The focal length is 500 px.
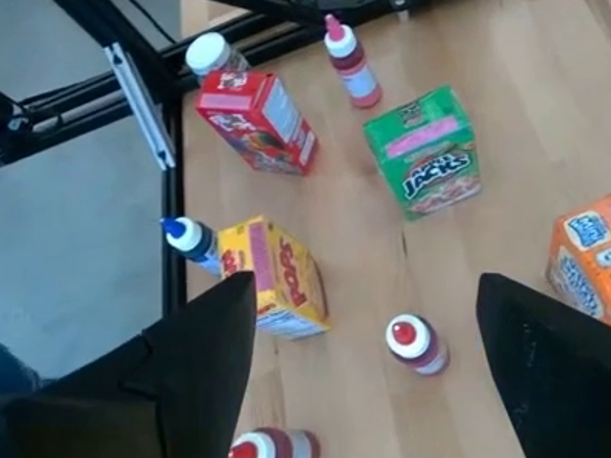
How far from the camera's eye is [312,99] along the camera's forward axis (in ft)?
1.865

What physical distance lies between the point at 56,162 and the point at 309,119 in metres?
1.799

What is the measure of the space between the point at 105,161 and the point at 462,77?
170.5cm

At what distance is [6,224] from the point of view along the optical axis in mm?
2008

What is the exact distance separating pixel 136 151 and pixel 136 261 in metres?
0.449

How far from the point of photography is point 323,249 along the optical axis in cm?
49.3

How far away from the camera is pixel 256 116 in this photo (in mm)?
439

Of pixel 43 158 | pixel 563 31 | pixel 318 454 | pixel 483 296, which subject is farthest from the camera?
pixel 43 158

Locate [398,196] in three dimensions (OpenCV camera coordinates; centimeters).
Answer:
(7.9, -2.7, 41.8)

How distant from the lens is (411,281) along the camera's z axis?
0.448m

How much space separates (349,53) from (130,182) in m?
1.537

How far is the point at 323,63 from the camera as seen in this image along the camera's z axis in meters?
0.583

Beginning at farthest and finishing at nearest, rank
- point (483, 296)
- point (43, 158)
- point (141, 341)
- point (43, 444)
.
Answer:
1. point (43, 158)
2. point (483, 296)
3. point (141, 341)
4. point (43, 444)

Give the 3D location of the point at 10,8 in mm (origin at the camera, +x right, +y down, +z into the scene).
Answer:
(-1550, -1160, 2631)

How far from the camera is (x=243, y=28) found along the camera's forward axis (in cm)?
63.2

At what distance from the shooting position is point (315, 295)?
1.457 feet

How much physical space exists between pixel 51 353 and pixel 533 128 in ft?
5.513

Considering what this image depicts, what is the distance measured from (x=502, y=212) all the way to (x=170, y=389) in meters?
0.424

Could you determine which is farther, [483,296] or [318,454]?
[318,454]

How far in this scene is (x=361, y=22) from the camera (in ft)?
1.904

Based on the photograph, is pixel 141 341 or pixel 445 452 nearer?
pixel 141 341

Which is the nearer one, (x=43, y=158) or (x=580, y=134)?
(x=580, y=134)

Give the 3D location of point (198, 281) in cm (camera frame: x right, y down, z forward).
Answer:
(-11.3, 5.5, 53.7)
